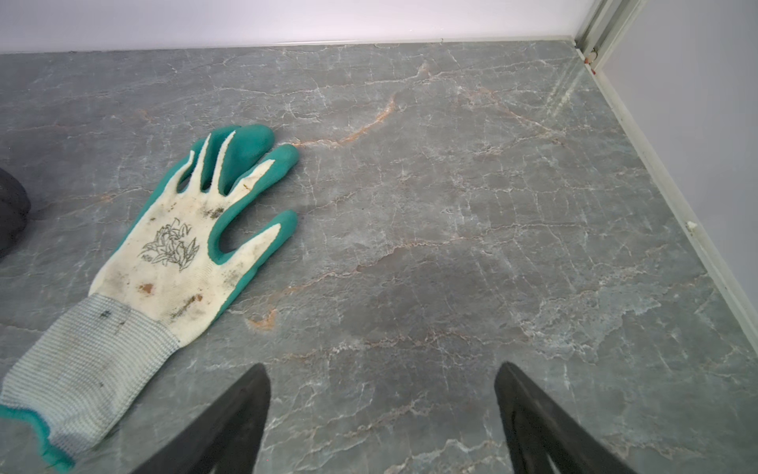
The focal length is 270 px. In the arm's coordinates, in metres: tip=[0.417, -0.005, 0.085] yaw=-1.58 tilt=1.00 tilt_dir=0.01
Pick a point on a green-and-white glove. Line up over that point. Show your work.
Green-and-white glove: at (176, 245)
Going straight down, the gripper lands at: (386, 389)
Offset right in the image ≈ -0.144 m
Offset up in the image ≈ 0.079 m
Image right, in the arm's axes = (cos(yaw), sin(yaw)) = (cos(-1.58), sin(-1.58)) = (-0.009, -1.000)
Image up, in the arm's axes = (-sin(yaw), cos(yaw)) = (1.000, -0.009)
Move = offset right × image right + offset up × image up = -0.144 × (-0.009, -1.000) + 0.079 × (1.000, -0.009) = (0.080, 0.143) m
Target = tip + move = (0.417, -0.005) + (0.080, 0.143) = (0.497, 0.138) m
Length of the move = √(0.080² + 0.143²) = 0.164 m
Lined up before the move (within 0.02 m)? 0.164 ≥ 0.02, so no
